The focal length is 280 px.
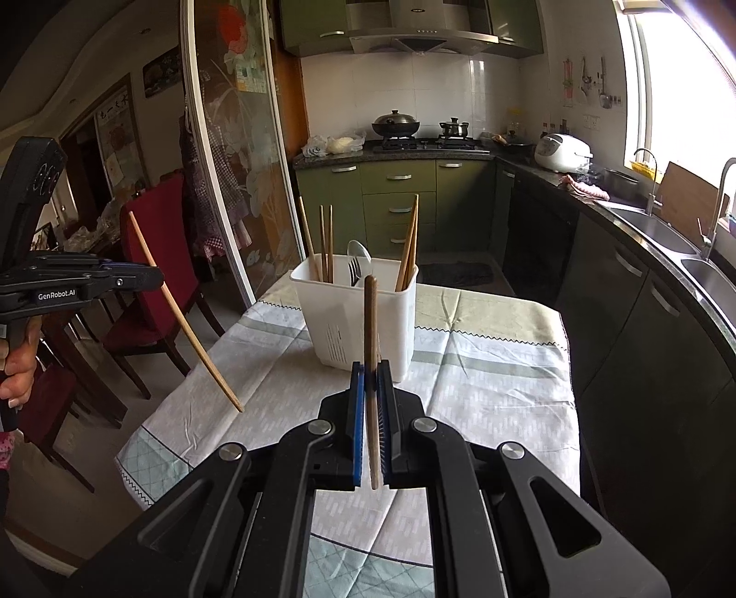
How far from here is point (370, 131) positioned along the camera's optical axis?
1.87 metres

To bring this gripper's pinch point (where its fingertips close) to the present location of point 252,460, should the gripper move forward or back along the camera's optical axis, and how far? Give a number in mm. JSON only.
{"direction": "back", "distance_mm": 66}

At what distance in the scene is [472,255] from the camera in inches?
76.11

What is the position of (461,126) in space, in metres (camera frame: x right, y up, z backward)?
(0.643, 1.195, -1.566)

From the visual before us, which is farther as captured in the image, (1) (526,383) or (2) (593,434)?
(2) (593,434)

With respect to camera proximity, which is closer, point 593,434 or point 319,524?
point 319,524

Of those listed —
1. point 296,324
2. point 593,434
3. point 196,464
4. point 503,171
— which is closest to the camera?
point 196,464

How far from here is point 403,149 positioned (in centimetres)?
158.1

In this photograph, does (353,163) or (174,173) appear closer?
(353,163)

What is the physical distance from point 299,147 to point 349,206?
61.7 cm

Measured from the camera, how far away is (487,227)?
1774 mm

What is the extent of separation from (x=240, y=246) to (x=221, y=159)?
0.37 m

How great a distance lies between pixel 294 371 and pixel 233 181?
899mm

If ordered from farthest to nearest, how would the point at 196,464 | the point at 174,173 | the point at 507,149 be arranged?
the point at 174,173
the point at 507,149
the point at 196,464

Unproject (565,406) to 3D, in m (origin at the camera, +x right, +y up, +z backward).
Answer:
(0.270, -0.139, -0.296)

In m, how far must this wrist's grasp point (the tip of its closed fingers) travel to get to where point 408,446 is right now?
0.06

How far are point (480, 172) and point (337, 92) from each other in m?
1.21

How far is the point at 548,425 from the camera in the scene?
0.28m

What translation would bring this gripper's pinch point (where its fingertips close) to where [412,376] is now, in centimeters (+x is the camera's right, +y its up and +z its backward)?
(6.4, -6.6, -25.5)

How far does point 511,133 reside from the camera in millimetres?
1522

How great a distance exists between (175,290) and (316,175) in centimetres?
105.9

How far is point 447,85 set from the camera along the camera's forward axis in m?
1.59

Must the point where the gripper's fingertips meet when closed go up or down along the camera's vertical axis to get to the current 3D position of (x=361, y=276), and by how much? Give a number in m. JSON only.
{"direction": "up", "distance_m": 0.069}

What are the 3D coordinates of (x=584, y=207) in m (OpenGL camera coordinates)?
(0.772, 0.339, -0.738)

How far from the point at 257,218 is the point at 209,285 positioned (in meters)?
1.21

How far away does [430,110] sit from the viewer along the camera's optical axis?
68.35 inches

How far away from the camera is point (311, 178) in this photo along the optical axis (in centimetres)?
161.5
